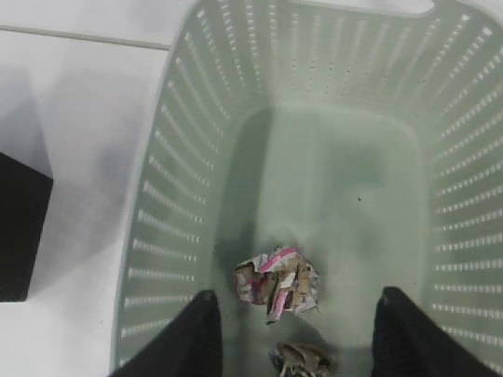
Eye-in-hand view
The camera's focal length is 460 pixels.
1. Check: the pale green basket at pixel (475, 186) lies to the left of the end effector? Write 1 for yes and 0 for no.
0
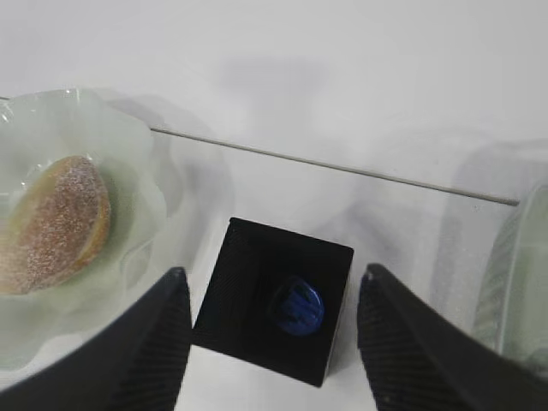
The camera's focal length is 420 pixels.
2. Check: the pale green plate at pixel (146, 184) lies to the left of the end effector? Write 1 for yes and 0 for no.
1
